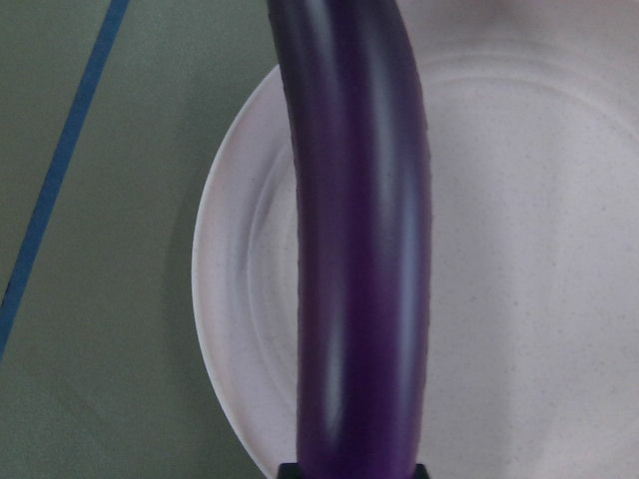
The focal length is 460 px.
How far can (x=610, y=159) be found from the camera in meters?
0.19

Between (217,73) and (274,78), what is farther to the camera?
(217,73)

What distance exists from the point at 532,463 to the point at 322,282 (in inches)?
5.47

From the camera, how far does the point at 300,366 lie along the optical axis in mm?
109

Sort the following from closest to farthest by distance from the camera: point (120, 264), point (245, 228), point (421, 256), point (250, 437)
point (421, 256), point (250, 437), point (245, 228), point (120, 264)

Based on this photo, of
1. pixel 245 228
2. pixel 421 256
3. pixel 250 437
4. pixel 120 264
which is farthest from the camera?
pixel 120 264

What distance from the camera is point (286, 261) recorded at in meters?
0.20

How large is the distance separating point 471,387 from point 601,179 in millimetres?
100

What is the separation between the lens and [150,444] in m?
0.21

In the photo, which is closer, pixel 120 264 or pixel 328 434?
pixel 328 434

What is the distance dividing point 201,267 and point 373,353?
107 millimetres

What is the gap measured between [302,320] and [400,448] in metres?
0.04

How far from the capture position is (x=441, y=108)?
202 millimetres

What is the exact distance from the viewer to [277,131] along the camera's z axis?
196mm

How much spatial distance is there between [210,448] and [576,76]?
0.736ft

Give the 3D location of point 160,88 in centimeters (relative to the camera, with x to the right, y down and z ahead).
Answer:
(-7.9, -7.6, 22.9)

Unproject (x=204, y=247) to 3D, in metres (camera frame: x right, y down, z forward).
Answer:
(-0.047, 0.002, 0.187)

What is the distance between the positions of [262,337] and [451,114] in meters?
0.13

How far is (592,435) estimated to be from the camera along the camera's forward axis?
178 millimetres

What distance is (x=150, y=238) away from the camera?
22.1cm

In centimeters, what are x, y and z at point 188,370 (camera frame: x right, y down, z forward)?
(-6.0, 5.8, 21.1)

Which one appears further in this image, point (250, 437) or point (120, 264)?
point (120, 264)

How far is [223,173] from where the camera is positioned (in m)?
0.19
